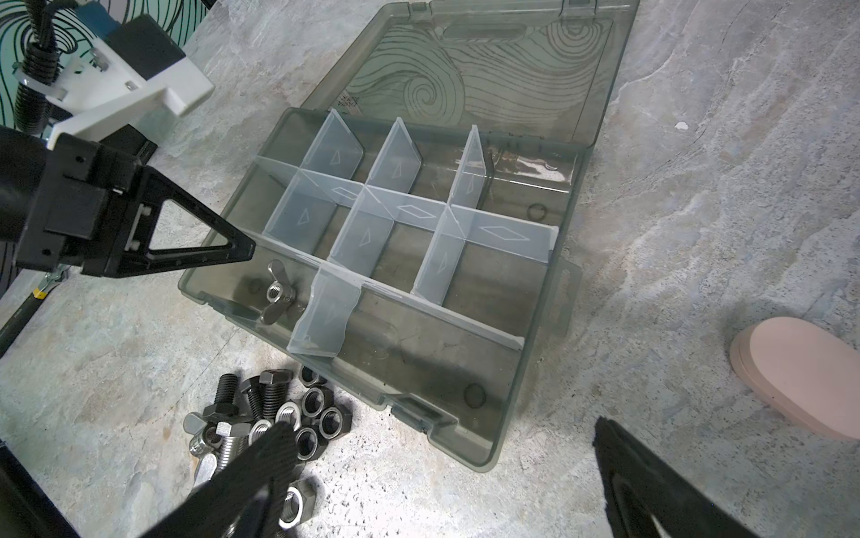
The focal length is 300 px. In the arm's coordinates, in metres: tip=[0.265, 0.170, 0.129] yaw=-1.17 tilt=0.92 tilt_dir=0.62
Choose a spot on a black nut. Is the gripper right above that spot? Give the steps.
Black nut: at (336, 417)
Spot straight below the gripper: (488, 421)
Gap right in the image ~ -0.117 m
Gap up in the image ~ 0.003 m
Image right, in the arm's axes = (cos(yaw), sin(yaw)) = (cos(-1.17), sin(-1.17)) = (0.390, -0.921)
Image up, in the arm's axes = (-sin(yaw), cos(yaw)) = (0.921, 0.390)
Move = gap right * image right + gap up * image up = -0.117 * (0.390, -0.921) + 0.003 * (0.921, 0.390) = (-0.043, 0.109) m
New position = tip + move = (0.265, 0.170) + (-0.043, 0.109) = (0.222, 0.279) m
Distance to move = sqrt((-0.043)**2 + 0.109**2) = 0.117 m
Lined up (within 0.02 m)? 0.117 >= 0.02, so no
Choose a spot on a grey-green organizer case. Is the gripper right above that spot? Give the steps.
Grey-green organizer case: at (425, 344)
Spot straight below the gripper: (488, 421)
Gap right in the image ~ -0.045 m
Gap up in the image ~ 0.051 m
Image right, in the arm's axes = (cos(yaw), sin(yaw)) = (cos(-1.17), sin(-1.17)) = (0.390, -0.921)
Image up, in the arm's axes = (-sin(yaw), cos(yaw)) = (0.921, 0.390)
Move = gap right * image right + gap up * image up = -0.045 * (0.390, -0.921) + 0.051 * (0.921, 0.390) = (0.029, 0.061) m
New position = tip + move = (0.265, 0.170) + (0.029, 0.061) = (0.294, 0.231) m
Distance to move = sqrt(0.029**2 + 0.061**2) = 0.068 m
Lined up (within 0.02 m)? 0.068 >= 0.02, so no
